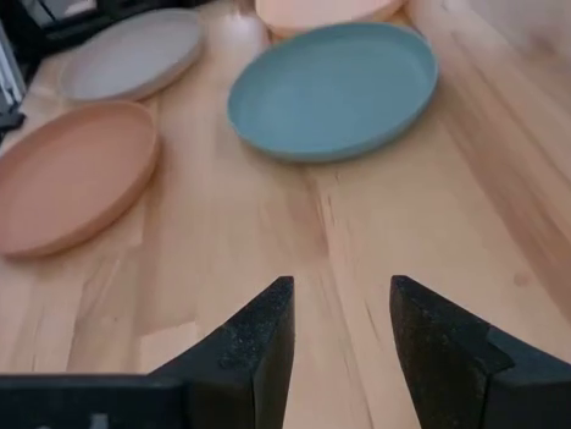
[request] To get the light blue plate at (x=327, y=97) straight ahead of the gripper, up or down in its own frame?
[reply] Up
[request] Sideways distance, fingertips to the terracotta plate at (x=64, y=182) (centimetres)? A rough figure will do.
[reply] 24 centimetres left
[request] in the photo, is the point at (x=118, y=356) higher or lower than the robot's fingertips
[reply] Lower
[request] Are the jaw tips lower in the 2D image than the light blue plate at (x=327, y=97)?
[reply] Yes
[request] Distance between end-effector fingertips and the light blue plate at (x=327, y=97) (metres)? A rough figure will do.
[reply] Roughly 0.28 metres
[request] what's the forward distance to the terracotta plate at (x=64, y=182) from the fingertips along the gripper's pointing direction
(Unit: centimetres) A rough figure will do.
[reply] Roughly 26 centimetres
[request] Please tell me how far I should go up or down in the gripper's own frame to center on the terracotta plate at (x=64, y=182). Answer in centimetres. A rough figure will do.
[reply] 4 centimetres down
